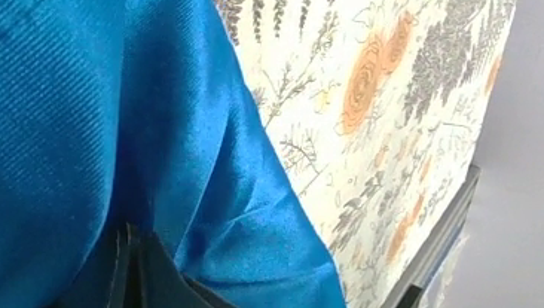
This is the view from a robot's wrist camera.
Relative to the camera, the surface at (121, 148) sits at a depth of 12.5 cm.
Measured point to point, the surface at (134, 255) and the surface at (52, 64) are 4.5 cm apart.
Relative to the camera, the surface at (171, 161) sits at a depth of 13.4 cm.
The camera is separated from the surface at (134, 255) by 12.1 cm.
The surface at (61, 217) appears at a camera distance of 10.2 cm.
